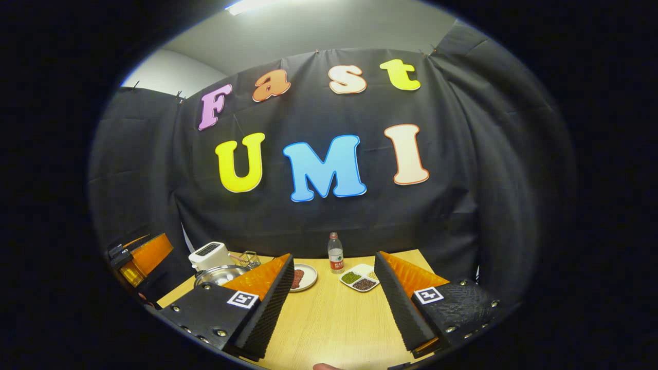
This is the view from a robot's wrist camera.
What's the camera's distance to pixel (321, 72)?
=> Around 25.4 in.
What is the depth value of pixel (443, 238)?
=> Around 25.8 in.
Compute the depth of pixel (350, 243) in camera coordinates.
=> Around 29.9 in.
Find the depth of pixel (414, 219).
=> Around 27.1 in.
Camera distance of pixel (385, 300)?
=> Around 16.3 in.
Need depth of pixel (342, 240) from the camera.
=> Around 30.1 in.
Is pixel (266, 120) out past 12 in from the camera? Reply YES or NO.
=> YES.
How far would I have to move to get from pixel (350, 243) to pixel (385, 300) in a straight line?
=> Around 14.9 in.
